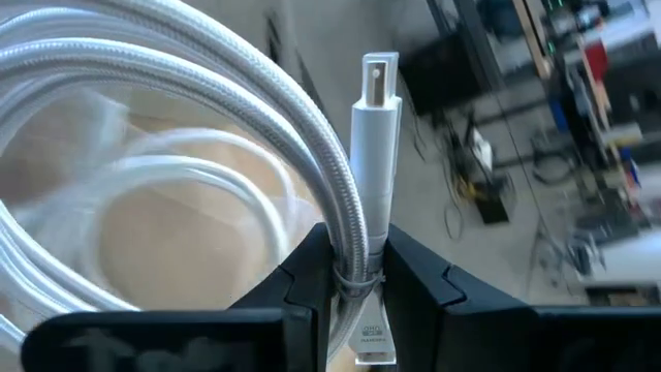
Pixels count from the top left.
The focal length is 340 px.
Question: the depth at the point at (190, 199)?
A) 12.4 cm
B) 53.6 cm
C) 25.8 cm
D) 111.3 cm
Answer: C) 25.8 cm

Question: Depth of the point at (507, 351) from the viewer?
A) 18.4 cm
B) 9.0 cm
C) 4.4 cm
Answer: C) 4.4 cm

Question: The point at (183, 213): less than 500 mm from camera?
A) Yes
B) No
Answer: A) Yes

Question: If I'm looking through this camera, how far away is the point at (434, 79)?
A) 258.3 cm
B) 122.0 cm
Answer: A) 258.3 cm

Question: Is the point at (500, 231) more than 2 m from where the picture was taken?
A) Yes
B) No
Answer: A) Yes

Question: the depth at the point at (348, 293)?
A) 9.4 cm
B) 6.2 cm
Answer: A) 9.4 cm

